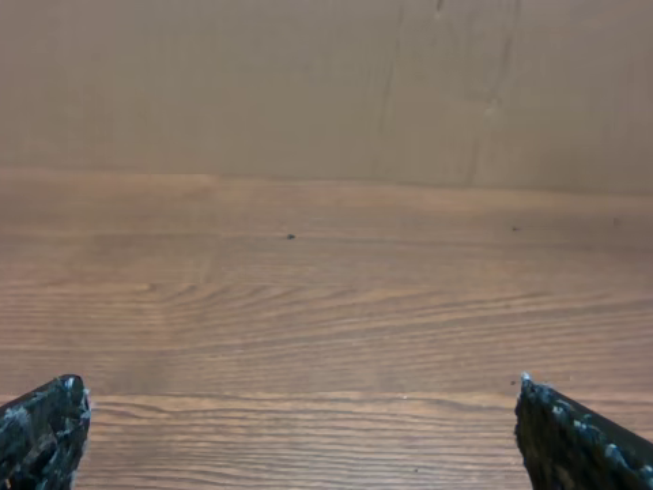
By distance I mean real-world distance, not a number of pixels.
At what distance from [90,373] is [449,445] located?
24.3cm

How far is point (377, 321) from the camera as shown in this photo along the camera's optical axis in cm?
37.6

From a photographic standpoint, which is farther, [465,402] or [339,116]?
[339,116]

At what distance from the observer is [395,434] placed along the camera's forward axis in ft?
0.926

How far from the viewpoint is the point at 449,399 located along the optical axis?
31.2cm

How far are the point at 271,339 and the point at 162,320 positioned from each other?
8.9 cm

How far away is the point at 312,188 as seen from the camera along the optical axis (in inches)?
23.42

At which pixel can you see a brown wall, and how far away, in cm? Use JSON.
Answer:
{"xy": [282, 82], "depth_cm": 55.9}

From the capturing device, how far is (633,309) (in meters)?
0.430

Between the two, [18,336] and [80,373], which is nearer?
[80,373]

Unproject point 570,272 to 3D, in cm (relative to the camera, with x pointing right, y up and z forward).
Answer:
(25.8, -2.9, 47.4)

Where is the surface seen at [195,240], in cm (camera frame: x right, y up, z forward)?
(-13.6, 0.5, 45.4)

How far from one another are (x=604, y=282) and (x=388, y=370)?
0.932 feet

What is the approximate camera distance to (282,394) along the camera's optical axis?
11.82 inches

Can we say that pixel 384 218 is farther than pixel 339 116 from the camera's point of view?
No

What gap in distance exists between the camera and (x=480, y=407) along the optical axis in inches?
12.18

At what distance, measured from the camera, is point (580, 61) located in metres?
0.587

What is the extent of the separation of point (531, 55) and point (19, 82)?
25.37 inches
